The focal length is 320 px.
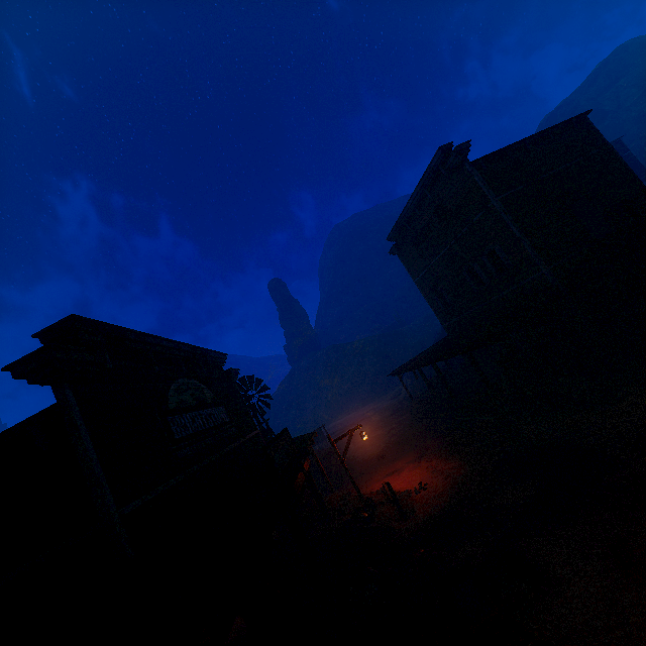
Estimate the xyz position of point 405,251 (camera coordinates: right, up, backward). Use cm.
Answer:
(614, 531, -2411)

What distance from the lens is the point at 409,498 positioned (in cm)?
1250

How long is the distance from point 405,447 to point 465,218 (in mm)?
13344

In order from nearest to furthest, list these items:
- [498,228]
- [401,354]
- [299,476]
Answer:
[299,476] < [498,228] < [401,354]

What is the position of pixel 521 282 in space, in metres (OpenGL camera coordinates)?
(9.83, 2.03, -16.02)

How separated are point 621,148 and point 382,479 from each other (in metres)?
52.0

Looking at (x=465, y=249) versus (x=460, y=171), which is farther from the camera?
(x=465, y=249)

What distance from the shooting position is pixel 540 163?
1614cm

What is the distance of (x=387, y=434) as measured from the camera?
80.6ft

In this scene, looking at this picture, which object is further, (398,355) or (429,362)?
(398,355)

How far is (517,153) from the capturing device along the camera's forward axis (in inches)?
636

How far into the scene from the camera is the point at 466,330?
19797 mm

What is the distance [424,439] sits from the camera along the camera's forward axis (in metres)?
18.5

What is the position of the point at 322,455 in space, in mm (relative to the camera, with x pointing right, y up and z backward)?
(-34, -9002, -21906)

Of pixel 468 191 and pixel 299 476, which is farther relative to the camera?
pixel 468 191

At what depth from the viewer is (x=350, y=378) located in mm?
59531

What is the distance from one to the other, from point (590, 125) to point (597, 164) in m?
2.47

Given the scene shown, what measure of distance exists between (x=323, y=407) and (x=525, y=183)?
5076cm

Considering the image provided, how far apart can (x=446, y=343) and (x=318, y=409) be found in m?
44.2

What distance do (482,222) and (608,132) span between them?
7305cm

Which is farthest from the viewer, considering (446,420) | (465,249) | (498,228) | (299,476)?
(446,420)

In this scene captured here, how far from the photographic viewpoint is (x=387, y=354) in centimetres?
5884

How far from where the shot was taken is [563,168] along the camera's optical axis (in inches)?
639
